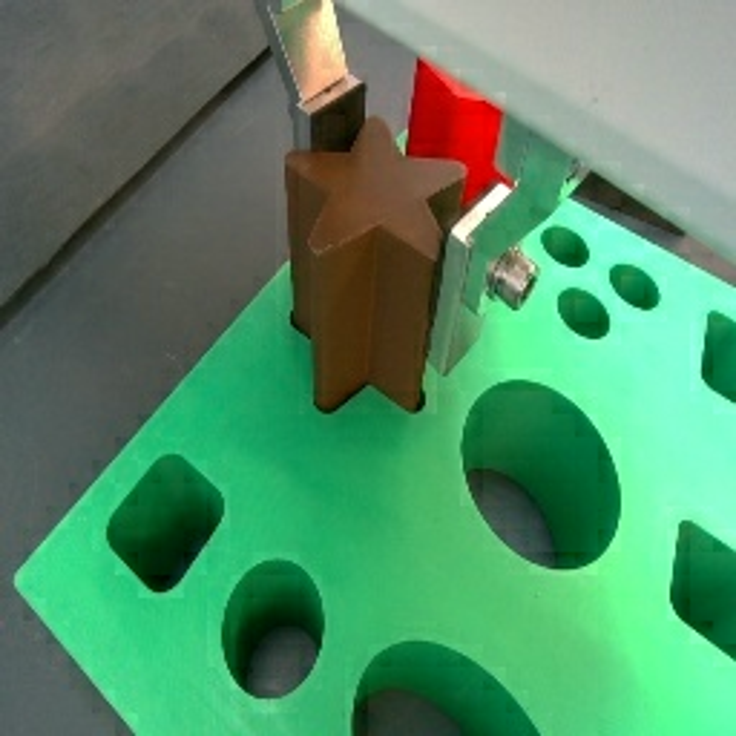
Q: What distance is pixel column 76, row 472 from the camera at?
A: 18.8 cm
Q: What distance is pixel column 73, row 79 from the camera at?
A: 25.3 cm
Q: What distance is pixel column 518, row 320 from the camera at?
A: 17.5 cm
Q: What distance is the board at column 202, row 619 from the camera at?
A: 11.7 cm
